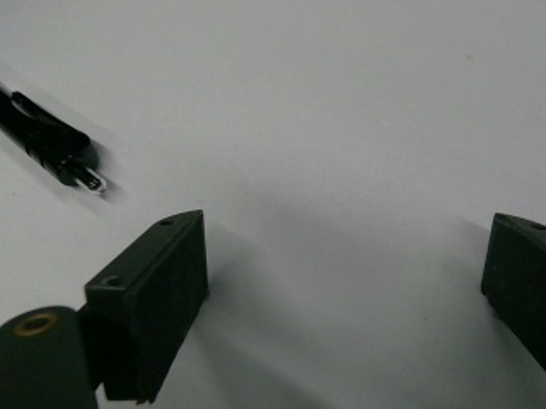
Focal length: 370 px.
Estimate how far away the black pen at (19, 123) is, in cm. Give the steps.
Physical size ≈ 1.4 cm
Opposite edges: (10, 136), (36, 104)
Size in the image = sqrt((36 - 10)^2 + (136 - 104)^2) = 41 px
Distance = focal length * physical size / size in the image = 370 * 1.4 / 41 = 12.6 cm
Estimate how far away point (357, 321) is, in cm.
9.8
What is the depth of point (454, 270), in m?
0.105
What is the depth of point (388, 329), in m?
0.097
